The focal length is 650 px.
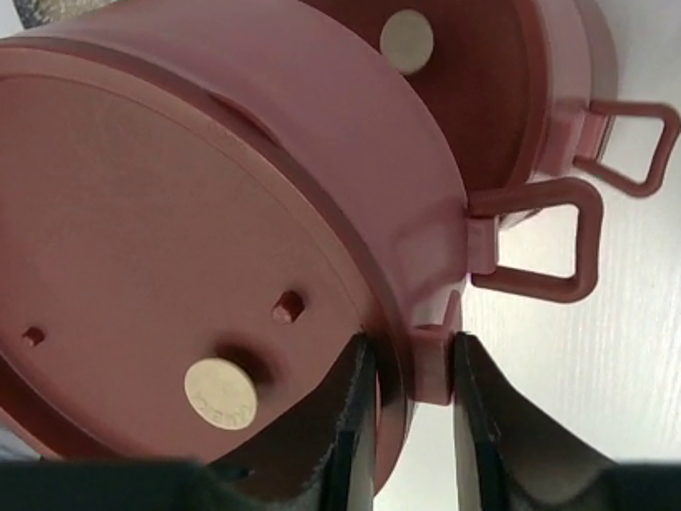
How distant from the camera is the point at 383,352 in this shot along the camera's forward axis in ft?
0.431

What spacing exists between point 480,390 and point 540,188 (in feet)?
0.248

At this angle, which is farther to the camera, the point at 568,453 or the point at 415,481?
the point at 415,481

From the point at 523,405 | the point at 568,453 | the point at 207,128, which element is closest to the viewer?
the point at 568,453

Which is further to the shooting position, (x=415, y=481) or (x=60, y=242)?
(x=415, y=481)

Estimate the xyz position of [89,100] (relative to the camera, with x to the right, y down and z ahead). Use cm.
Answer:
(-5.4, -3.4, 14.9)

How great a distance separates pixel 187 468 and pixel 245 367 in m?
0.137

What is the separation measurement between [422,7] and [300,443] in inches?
7.13

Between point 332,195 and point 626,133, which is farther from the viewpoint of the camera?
point 626,133

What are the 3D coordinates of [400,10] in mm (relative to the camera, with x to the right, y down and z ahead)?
(22, -87, 230)

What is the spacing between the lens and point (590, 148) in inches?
10.19

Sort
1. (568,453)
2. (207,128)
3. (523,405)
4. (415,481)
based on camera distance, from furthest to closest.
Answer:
1. (415,481)
2. (207,128)
3. (523,405)
4. (568,453)

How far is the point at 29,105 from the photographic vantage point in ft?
0.518

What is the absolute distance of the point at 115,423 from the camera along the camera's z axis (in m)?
0.208

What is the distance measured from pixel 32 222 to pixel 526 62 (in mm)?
154

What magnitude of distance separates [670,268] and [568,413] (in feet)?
0.380

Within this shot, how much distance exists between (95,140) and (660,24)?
0.959 ft

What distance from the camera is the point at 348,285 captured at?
125 millimetres

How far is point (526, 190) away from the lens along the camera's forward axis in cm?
16.4

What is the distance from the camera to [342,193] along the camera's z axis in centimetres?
12.3

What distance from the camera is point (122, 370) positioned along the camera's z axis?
195 millimetres

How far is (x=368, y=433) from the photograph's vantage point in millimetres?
88

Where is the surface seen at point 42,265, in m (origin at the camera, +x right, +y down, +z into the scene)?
(-0.080, 0.003, 0.186)
